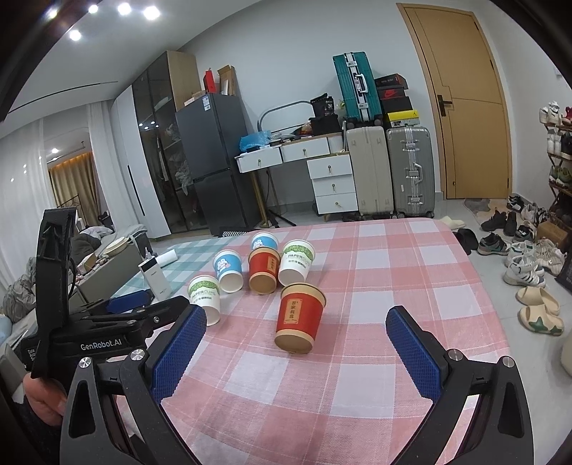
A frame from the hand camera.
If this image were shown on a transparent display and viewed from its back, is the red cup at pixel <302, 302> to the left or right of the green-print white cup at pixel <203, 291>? left
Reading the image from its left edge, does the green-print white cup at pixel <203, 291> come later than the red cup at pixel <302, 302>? no
